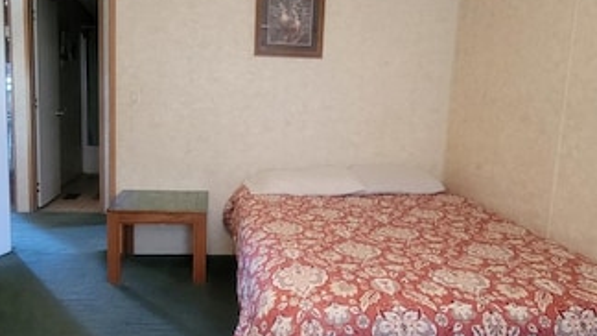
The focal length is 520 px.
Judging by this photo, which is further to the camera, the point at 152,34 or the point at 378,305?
the point at 152,34

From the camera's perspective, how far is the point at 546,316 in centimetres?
193

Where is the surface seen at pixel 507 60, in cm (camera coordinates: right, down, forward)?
(124, -65, 324)

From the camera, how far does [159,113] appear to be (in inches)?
139

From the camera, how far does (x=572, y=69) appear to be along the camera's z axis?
8.98ft

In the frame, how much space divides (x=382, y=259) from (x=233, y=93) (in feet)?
5.81

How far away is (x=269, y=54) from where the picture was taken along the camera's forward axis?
141 inches

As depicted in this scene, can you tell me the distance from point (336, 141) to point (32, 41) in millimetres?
2867

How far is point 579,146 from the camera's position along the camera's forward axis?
268 centimetres

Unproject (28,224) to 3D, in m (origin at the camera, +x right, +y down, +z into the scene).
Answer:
(-2.28, 0.47, 4.26)

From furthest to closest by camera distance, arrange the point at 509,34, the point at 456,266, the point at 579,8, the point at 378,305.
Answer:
the point at 509,34, the point at 579,8, the point at 456,266, the point at 378,305

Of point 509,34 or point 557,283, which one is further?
point 509,34

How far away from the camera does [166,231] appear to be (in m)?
3.67

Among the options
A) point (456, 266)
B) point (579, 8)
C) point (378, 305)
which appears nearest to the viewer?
point (378, 305)

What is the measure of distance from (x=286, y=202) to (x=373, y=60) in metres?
1.25

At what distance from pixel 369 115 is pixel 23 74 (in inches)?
121

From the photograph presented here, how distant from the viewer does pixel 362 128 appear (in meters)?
3.78

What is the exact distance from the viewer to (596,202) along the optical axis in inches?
102

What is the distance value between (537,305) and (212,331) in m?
1.54

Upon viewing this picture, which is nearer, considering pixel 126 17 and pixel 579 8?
pixel 579 8

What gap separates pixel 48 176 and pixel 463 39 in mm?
3900

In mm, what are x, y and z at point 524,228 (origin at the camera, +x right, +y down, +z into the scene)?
(1244, 330, 3041)

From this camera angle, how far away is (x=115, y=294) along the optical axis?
3.05m
